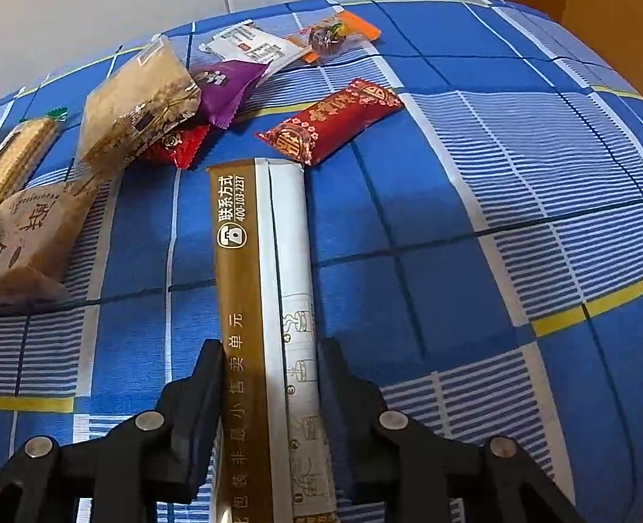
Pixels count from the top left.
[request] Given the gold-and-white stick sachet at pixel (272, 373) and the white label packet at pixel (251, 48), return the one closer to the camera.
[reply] The gold-and-white stick sachet.
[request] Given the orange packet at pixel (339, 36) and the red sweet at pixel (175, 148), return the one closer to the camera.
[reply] The red sweet.
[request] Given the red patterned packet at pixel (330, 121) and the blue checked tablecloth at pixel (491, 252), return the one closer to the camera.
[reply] The blue checked tablecloth.
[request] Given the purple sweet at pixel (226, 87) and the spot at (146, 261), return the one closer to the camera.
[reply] The spot at (146, 261).
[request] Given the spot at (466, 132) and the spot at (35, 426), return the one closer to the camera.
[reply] The spot at (35, 426).
